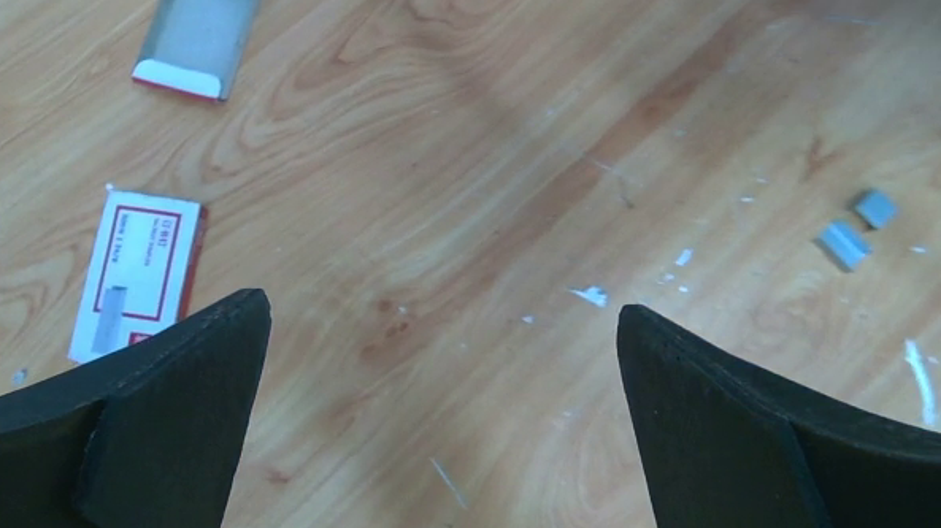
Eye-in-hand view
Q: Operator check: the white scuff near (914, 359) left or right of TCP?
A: right
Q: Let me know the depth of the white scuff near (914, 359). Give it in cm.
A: 25
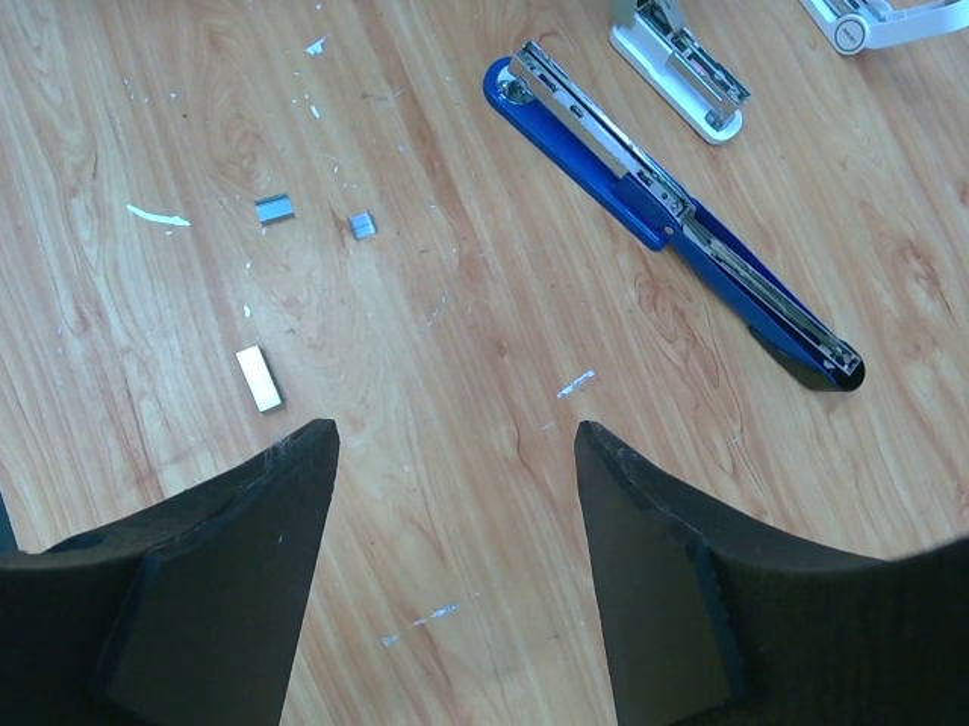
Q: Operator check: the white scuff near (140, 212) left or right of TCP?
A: left
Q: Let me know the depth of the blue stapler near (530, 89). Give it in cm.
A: 35
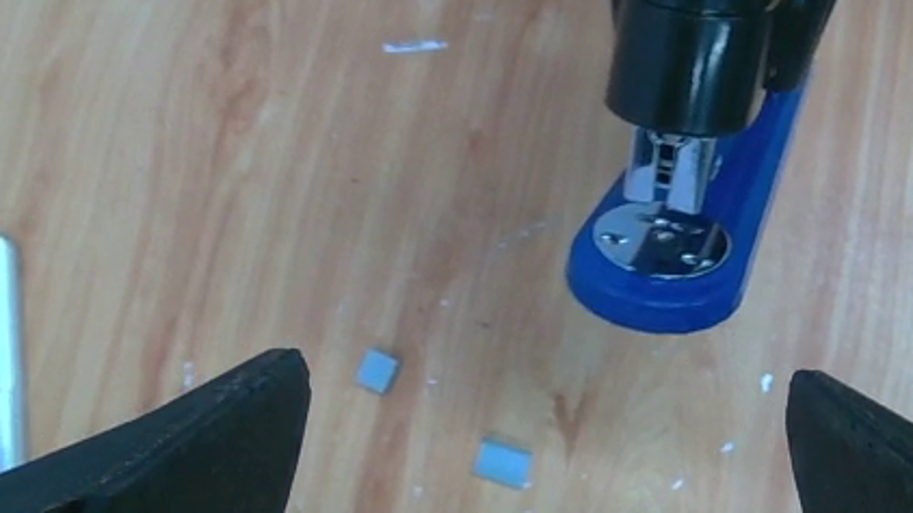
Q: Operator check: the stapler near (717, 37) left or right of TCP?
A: right
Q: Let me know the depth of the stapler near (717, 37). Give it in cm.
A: 14
